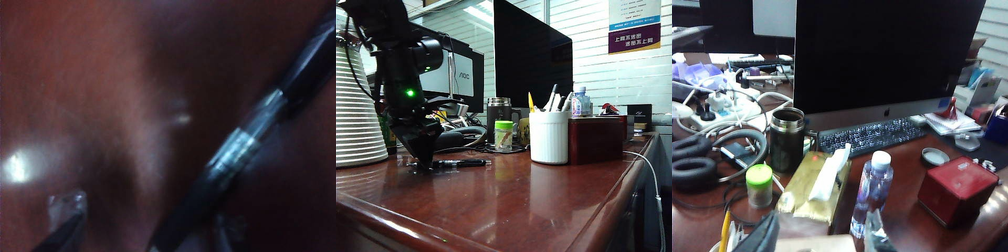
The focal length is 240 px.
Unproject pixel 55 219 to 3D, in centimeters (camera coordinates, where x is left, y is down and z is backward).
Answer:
(5.9, 4.7, -12.1)

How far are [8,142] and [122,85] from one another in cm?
6.8

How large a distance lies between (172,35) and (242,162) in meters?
0.057

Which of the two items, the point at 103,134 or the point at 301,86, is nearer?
the point at 301,86

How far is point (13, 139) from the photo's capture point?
0.394 ft

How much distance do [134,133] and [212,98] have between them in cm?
3.7

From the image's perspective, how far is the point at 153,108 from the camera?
0.103m

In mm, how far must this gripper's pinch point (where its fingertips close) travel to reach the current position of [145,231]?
20

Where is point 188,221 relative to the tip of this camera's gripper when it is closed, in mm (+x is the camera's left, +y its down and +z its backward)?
(-16, 1, -2)

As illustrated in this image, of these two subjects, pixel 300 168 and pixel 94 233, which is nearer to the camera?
pixel 300 168

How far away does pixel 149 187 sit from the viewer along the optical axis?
0.354ft

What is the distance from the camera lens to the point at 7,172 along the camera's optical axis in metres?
0.123

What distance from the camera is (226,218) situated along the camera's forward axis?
0.325ft

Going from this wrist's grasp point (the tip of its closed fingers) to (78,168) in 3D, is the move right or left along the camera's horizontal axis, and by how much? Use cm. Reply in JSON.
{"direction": "left", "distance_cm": 3.5}

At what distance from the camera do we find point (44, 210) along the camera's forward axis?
122 millimetres

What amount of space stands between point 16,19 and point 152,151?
88 millimetres

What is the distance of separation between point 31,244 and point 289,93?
0.144 m

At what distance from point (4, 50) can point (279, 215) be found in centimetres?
14.4

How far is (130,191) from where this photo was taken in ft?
0.362

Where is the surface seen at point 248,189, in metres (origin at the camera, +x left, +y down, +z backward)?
(-0.031, 0.026, -0.098)

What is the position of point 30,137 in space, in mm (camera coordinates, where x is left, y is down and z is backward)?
(70, 5, -118)

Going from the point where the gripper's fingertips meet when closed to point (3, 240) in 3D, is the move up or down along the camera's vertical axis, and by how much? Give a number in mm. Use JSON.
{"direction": "down", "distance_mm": 25}

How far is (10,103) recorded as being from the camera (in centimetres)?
11.7

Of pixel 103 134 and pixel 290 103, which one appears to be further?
pixel 103 134

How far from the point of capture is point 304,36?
8.6 centimetres
